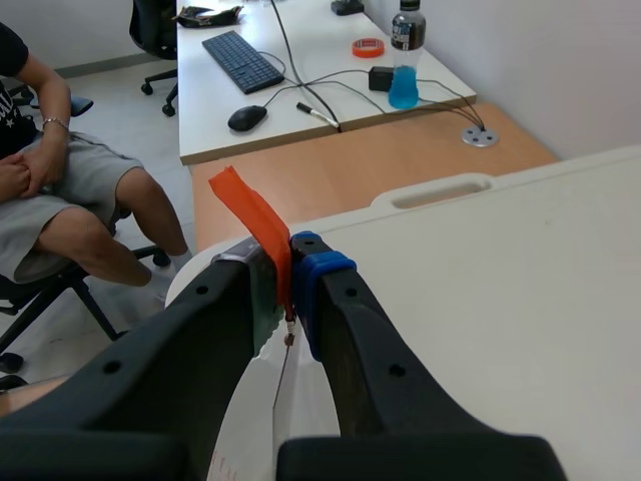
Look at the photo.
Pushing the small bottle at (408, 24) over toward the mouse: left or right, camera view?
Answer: Left
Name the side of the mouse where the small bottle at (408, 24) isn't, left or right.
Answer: Left
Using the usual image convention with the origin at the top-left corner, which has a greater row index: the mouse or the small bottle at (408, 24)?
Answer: The mouse
